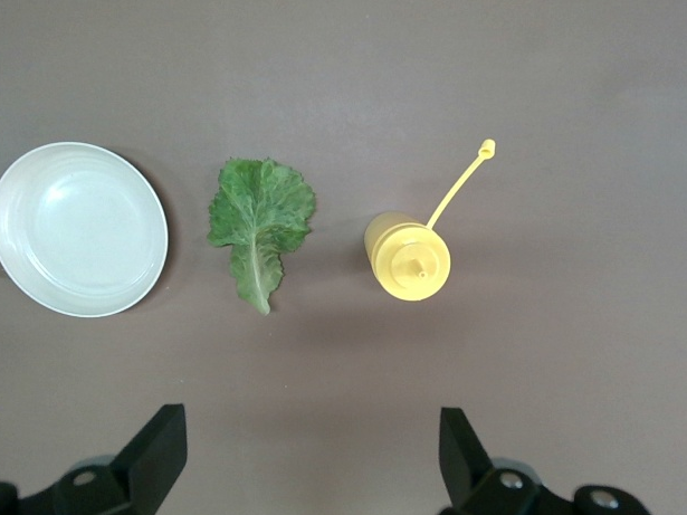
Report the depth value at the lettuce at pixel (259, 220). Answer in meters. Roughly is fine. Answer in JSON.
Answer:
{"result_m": 0.49}
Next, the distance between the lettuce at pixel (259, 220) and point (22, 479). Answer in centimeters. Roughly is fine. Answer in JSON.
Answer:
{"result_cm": 48}
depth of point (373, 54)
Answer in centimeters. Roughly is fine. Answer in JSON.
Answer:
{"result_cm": 47}
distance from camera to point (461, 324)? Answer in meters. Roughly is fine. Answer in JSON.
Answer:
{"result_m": 0.53}
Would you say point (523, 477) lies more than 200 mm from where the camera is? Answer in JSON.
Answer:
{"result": false}
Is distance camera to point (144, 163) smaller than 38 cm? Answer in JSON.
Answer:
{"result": false}
